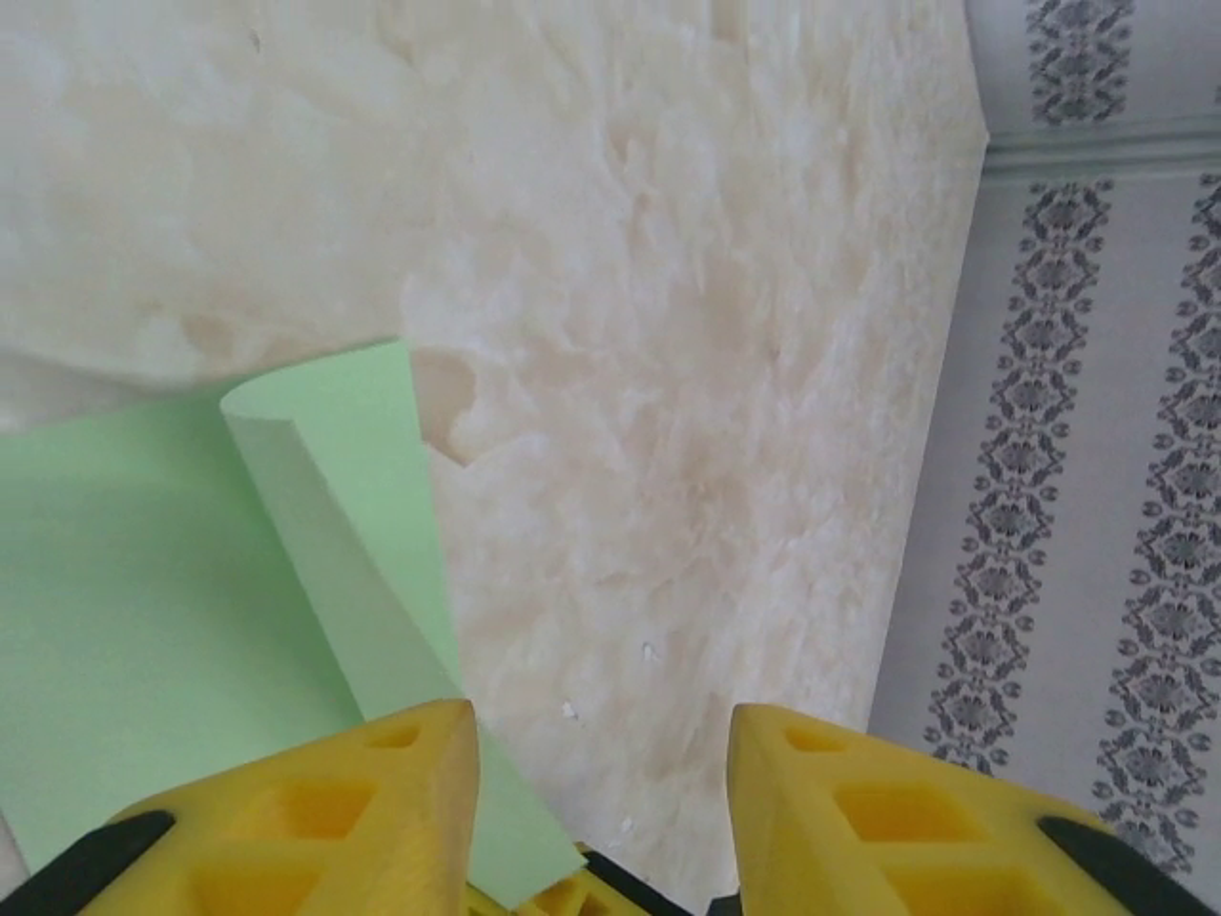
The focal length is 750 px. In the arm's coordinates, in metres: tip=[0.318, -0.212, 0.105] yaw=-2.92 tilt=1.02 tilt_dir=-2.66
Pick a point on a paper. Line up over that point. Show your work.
Paper: pixel (153, 611)
Going straight down, the gripper lands at: (198, 581)
Error right in the image ≈ -0.009 m
Error up in the image ≈ -0.003 m
Image right, in the arm's axes = (cos(yaw), sin(yaw)) = (cos(-2.92), sin(-2.92)) = (-0.976, -0.220)
Image up, in the arm's axes = (-sin(yaw), cos(yaw)) = (0.220, -0.976)
Move = error right * image right + error up * image up = -0.009 * (-0.976, -0.220) + (-0.003) * (0.220, -0.976) = (0.008, 0.005) m
New position = tip + move = (0.318, -0.212) + (0.008, 0.005) = (0.326, -0.207) m
Length of the move = sqrt(0.008^2 + 0.005^2) = 0.009 m
Lined up already (within 0.02 m)? 0.009 < 0.02, so yes
